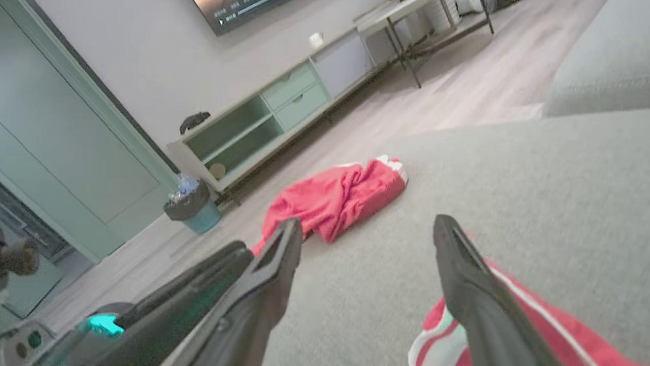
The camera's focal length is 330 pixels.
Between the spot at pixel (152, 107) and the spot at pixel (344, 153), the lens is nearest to the spot at pixel (344, 153).
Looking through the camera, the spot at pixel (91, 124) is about 2.56 metres away.
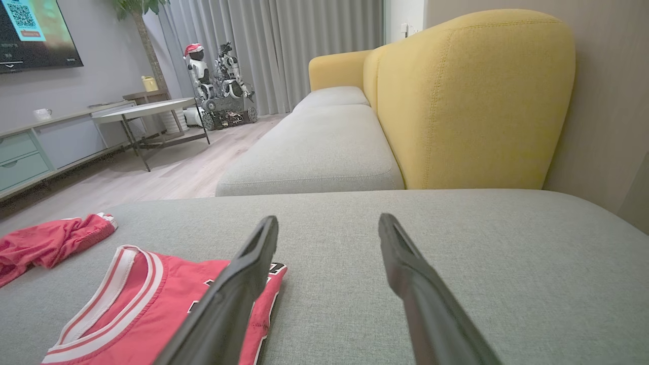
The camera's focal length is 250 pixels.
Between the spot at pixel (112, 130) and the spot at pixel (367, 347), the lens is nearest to the spot at pixel (367, 347).
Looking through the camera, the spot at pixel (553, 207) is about 0.41 metres away.
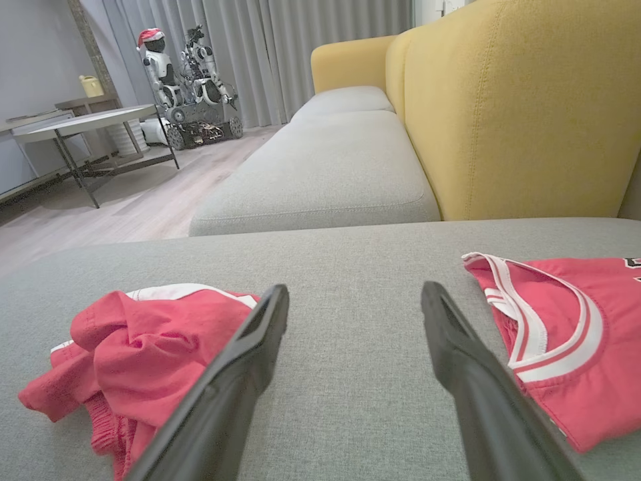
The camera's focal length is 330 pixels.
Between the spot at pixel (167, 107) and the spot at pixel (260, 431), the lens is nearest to the spot at pixel (260, 431).
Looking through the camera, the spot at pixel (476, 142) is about 0.56 metres away.
